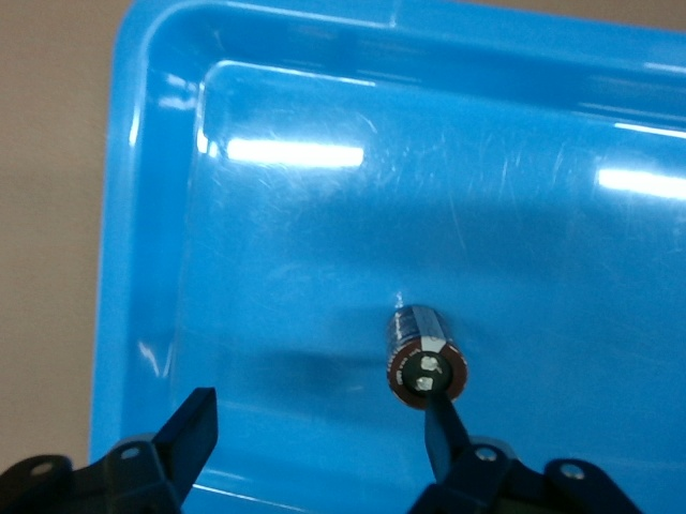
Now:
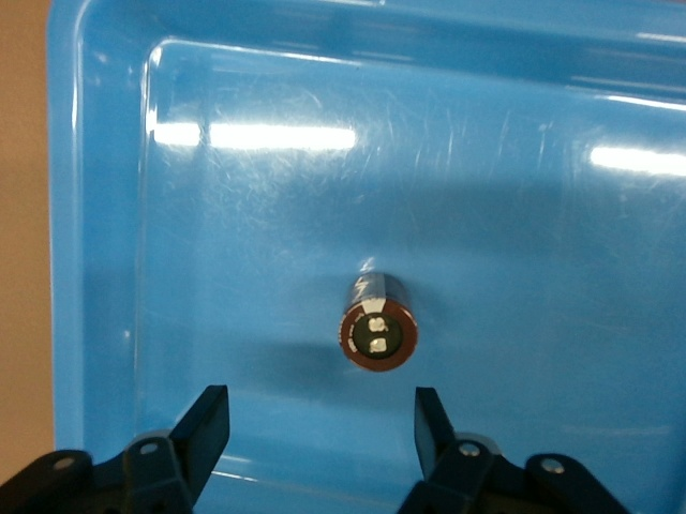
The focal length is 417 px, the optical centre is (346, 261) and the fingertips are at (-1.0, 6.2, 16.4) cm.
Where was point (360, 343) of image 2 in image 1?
[407, 377]
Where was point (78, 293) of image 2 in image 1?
[124, 310]
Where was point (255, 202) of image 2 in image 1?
[304, 224]
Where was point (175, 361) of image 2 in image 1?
[211, 379]
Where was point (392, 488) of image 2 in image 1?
out of view
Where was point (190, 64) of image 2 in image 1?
[246, 86]
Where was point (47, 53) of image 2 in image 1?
[112, 70]
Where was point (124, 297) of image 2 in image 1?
[166, 313]
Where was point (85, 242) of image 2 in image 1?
[134, 260]
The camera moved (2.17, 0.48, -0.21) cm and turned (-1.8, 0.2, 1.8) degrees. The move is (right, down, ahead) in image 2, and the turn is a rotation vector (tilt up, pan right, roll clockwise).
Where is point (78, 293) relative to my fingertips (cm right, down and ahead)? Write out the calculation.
Same point in image 1: (124, 310)
Lens distortion: small
Corrected for the turn = (124, 310) rotated by (1.8, -0.2, -1.8) degrees = (124, 304)
Disparity in x = 124 - 78 = 46 px
Pixels from centre = 124 - 346 = -222 px
Depth = (focal length * move right - pixels from centre * move ahead) / disparity = (417 * 2.17 - (-222) * (-0.21)) / 46 = (904.89 - 46.62) / 46 = 858.27 / 46 = 18.7 cm
Right of the camera = (x - centre x) * depth / focal length = (78 - 346) * 18.7 / 417 = -12.0 cm
Down from the camera = (y - centre y) * depth / focal length = (293 - 261) * 18.7 / 417 = 1.4 cm
Offset = (right, down, depth) - fingertips = (-12.0, 1.4, 18.7) - (-1.0, 6.2, 16.4) = (-11.0, -4.8, 2.3) cm
Is that point where the fingertips would close? no
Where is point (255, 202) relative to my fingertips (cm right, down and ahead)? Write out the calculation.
Same point in image 1: (304, 224)
Lens distortion: small
Corrected for the turn = (304, 224) rotated by (1.8, -0.2, -1.8) degrees = (301, 212)
Disparity in x = 301 - 255 = 46 px
Pixels from centre = 301 - 346 = -45 px
Depth = (focal length * move right - pixels from centre * move ahead) / disparity = (417 * 2.17 - (-45) * (-0.21)) / 46 = (904.89 - 9.45) / 46 = 895.44 / 46 = 19.5 cm
Right of the camera = (x - centre x) * depth / focal length = (255 - 346) * 19.5 / 417 = -4.3 cm
Down from the camera = (y - centre y) * depth / focal length = (202 - 261) * 19.5 / 417 = -2.8 cm
Offset = (right, down, depth) - fingertips = (-4.3, -2.8, 19.5) - (-1.0, 6.2, 16.4) = (-3.3, -9.0, 3.1) cm
Is that point where the fingertips would close? no
